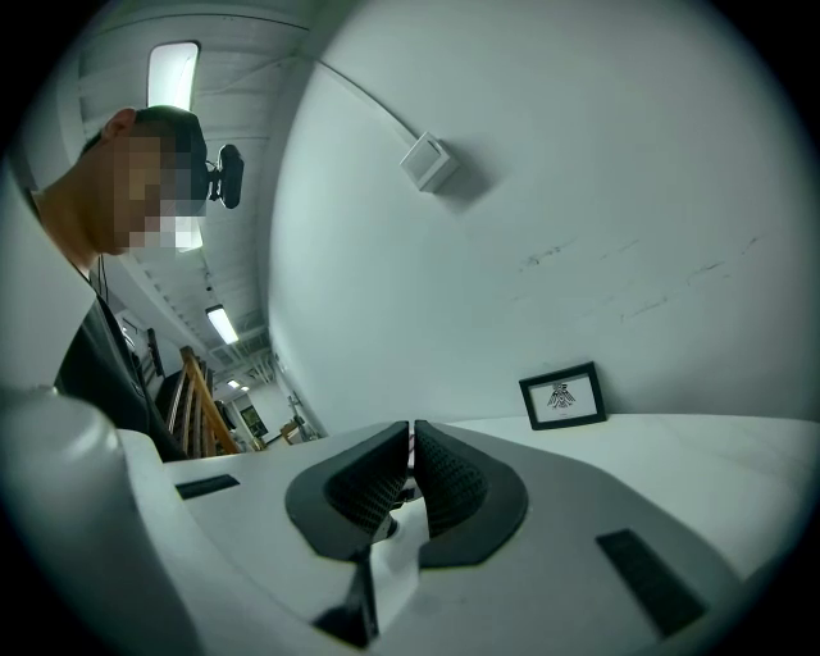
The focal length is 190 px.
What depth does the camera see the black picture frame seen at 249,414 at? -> 424.1 centimetres
